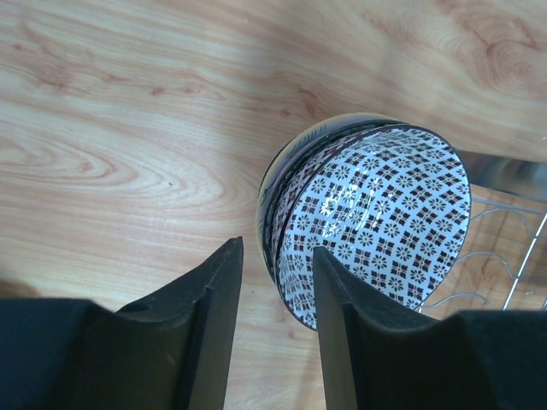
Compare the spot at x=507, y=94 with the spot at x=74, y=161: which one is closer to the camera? Pretty sure it's the spot at x=74, y=161.
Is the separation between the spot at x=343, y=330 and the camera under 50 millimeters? No.
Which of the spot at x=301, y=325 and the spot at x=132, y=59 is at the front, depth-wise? It looks like the spot at x=132, y=59 is nearer.
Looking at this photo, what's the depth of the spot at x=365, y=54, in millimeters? Estimated at 258 millimeters.
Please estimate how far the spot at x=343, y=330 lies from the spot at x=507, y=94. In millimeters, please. They're about 306 millimeters apart.
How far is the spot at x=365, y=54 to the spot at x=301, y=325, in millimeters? Roughly 243 millimeters in a straight line.
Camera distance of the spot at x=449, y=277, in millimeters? That's 329 millimeters.
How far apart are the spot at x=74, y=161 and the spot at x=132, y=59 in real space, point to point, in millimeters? About 87 millimeters apart.
